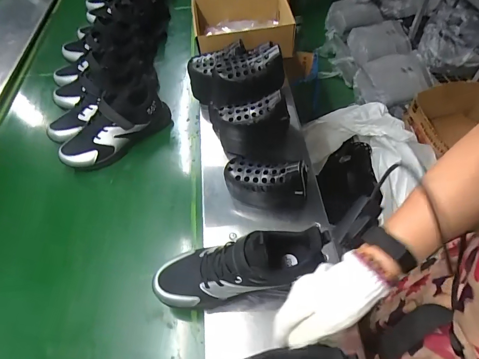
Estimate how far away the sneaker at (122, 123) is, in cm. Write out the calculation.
Edges: (60, 160), (157, 93)
Real span parallel to the image plane ~ 28.7 cm
Span in the image = sqrt((157 - 60)**2 + (160 - 93)**2) = 118 px
Focal length ~ 320 px
Depth = focal length * real span / span in the image = 320 * 28.7 / 118 = 77.8 cm
